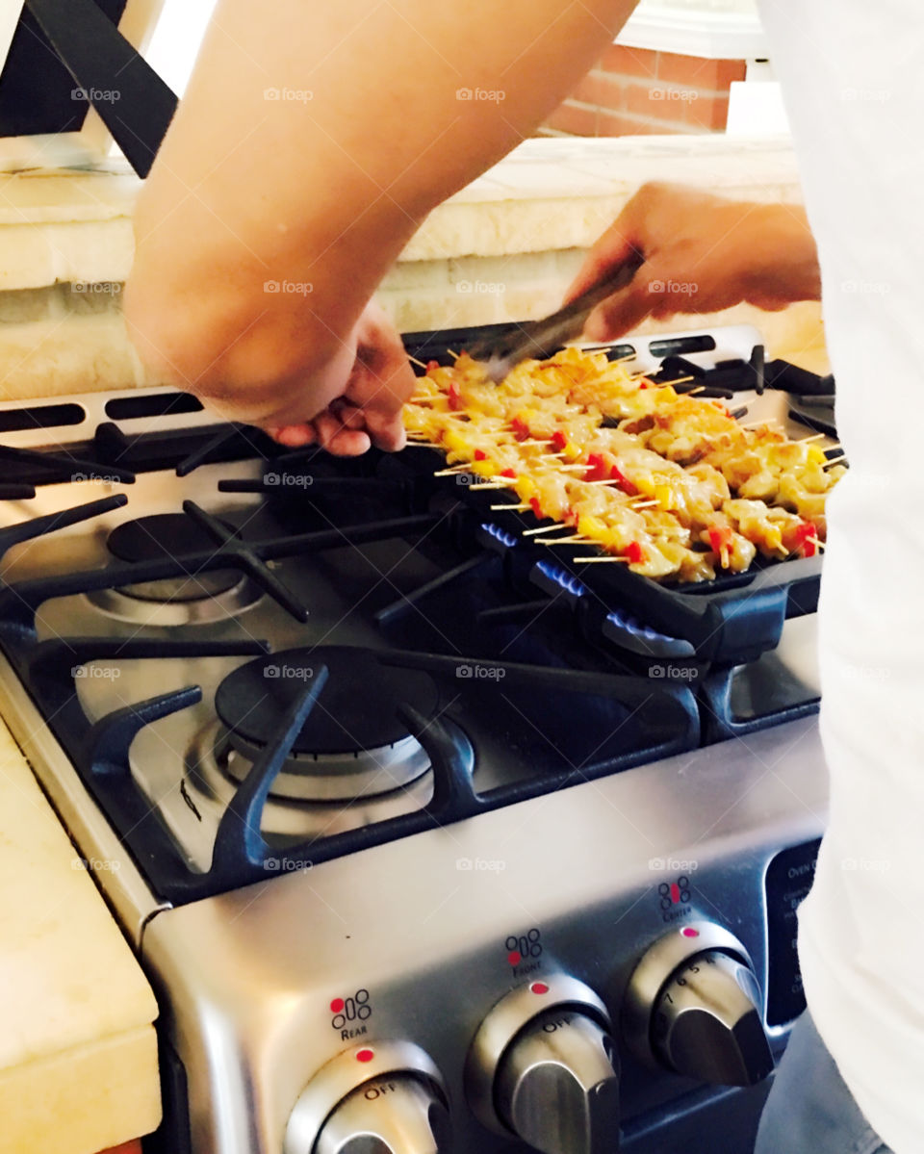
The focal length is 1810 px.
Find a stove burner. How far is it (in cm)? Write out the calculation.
Location: (332, 729)
Endpoints: (217, 712), (431, 714)
Apparent size = √((431 − 217)² + (714 − 712)²) = 214 px
Physical size ≈ 9.0 cm
Depth = focal length × physical size ÷ apparent size = 1810 × 9.0 ÷ 214 = 76.1 cm
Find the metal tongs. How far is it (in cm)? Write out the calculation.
Location: (547, 329)
Endpoints: (484, 366), (641, 262)
Apparent size = √((641 − 484)² + (366 − 262)²) = 188 px
Physical size ≈ 11.9 cm
Depth = focal length × physical size ÷ apparent size = 1810 × 11.9 ÷ 188 = 114.6 cm
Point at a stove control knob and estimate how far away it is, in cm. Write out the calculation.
Location: (698, 1009)
Endpoints: (663, 937), (736, 1085)
Apparent size = √((736 − 663)² + (1085 − 937)²) = 165 px
Physical size ≈ 6.4 cm
Depth = focal length × physical size ÷ apparent size = 1810 × 6.4 ÷ 165 = 70.2 cm
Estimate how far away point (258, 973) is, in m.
0.663
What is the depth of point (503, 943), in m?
0.689
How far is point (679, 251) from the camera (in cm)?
113.7
